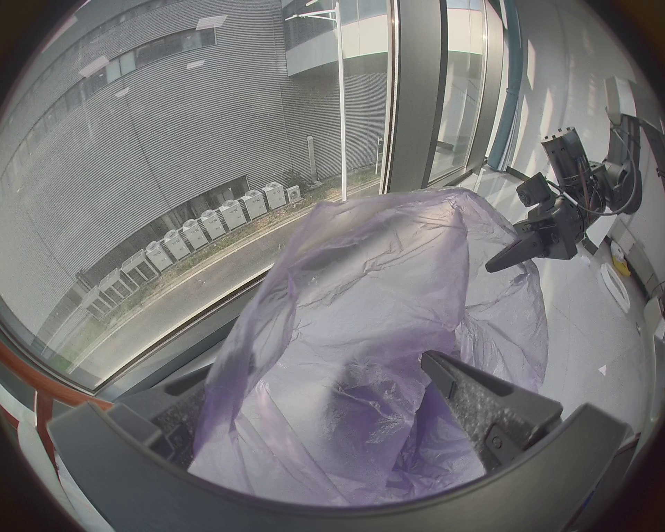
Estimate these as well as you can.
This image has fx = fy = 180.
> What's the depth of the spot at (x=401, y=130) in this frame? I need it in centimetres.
The estimated depth of the spot at (x=401, y=130) from the camera is 50.7 centimetres.
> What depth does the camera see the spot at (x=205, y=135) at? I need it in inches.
The spot at (x=205, y=135) is at a depth of 9.7 inches.
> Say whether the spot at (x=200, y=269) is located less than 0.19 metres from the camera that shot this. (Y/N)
N
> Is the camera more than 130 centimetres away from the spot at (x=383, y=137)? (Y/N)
N
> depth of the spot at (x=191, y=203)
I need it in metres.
Along the camera's viewing axis, the spot at (x=191, y=203) is 0.300 metres out.
